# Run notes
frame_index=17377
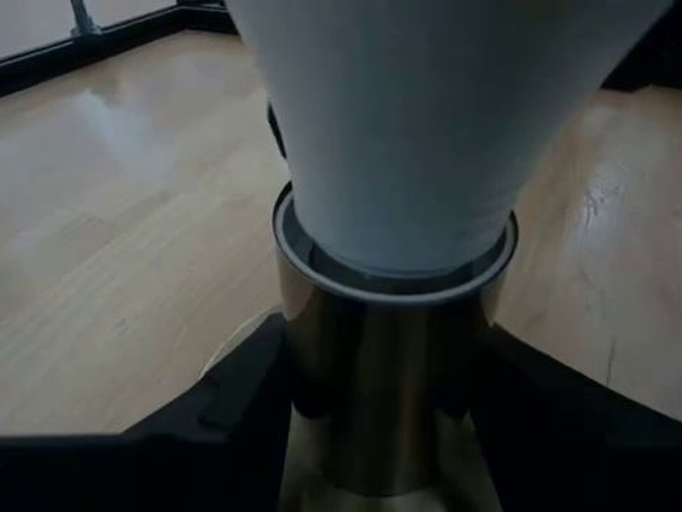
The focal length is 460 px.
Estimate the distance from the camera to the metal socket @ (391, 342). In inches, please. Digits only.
2.8
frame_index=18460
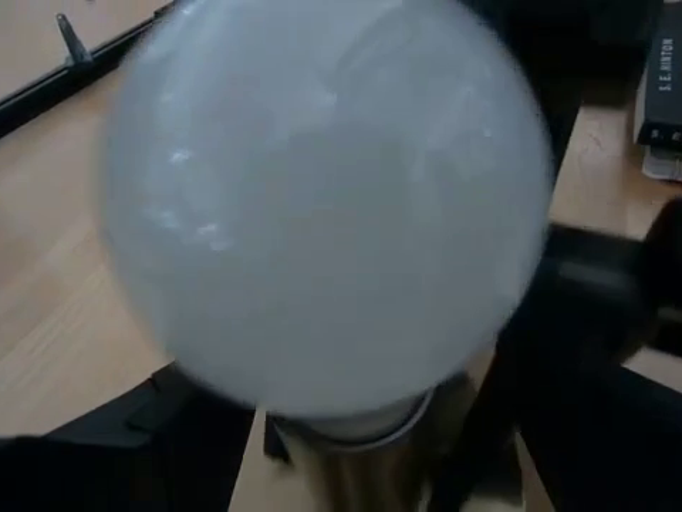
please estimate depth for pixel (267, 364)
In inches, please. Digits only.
2.4
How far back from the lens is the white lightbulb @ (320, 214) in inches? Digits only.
2.3
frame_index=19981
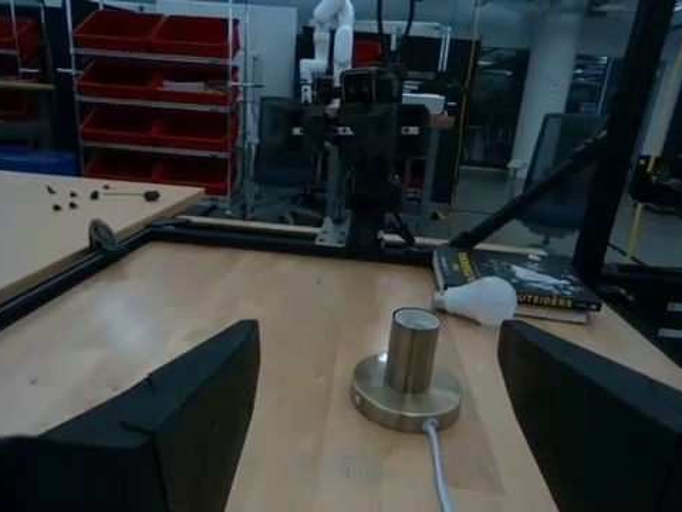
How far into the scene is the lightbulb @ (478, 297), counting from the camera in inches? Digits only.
21.3
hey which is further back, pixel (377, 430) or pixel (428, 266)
pixel (428, 266)
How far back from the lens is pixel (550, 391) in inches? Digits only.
3.4
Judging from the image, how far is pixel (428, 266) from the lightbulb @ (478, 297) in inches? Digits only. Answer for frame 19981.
7.5
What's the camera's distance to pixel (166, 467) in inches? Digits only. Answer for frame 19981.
2.4
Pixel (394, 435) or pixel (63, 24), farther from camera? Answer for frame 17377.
pixel (63, 24)
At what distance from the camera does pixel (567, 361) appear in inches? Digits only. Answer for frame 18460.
3.2
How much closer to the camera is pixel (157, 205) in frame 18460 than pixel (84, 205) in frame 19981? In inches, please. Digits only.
29.8
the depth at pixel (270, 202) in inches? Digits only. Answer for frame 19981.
140.3
